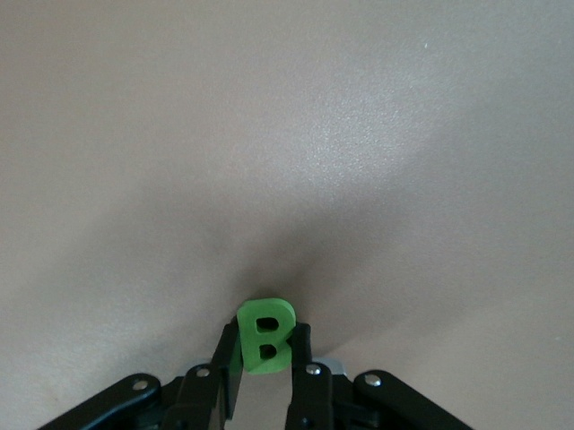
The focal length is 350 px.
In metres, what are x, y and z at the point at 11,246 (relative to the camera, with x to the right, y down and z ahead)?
(-0.127, 0.014, 0.157)

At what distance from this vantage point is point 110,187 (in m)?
0.155

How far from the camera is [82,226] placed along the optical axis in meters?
0.156

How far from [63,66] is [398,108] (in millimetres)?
149

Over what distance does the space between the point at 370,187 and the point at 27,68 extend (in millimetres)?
161

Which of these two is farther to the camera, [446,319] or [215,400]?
[446,319]

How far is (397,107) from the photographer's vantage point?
150mm

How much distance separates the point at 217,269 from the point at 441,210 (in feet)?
0.338

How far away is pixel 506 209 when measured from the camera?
0.498 ft

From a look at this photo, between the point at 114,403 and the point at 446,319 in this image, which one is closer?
the point at 114,403

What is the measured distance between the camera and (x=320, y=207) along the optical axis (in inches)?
6.04

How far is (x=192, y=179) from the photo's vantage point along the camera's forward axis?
15.4 centimetres

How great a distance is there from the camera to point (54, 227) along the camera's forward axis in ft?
0.513

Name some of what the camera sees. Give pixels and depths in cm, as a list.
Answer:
- green letter (265, 336): 14.8 cm

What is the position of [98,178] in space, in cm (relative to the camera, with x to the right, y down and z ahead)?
(-8.6, -1.7, 15.4)

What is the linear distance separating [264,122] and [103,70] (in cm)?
7.5

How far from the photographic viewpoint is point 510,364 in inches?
6.13
